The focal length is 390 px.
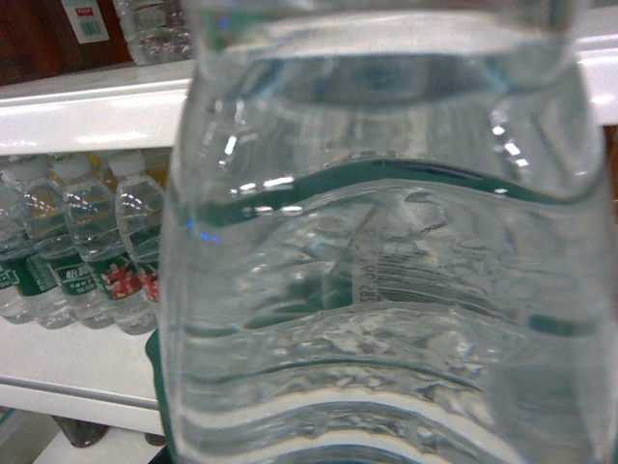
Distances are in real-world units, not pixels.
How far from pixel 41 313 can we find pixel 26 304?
2.1 centimetres

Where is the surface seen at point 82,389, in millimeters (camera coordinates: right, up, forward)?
(-262, -165, 429)

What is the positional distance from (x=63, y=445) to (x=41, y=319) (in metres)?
0.37

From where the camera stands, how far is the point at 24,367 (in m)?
0.47

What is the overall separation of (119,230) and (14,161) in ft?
0.47

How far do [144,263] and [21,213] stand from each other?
172mm

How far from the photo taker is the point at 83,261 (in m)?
0.45

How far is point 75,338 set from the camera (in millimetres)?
501

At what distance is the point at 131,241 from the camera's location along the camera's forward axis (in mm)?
396

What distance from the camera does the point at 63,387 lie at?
436 mm

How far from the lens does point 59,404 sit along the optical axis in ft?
1.41

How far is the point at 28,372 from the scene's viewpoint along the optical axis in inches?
18.12

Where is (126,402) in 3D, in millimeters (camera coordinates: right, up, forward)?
(-202, -171, 407)

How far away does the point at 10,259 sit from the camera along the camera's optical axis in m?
0.45

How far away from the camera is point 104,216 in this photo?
411 mm

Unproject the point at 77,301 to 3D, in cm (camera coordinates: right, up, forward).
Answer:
(-29.7, -7.4, 47.7)
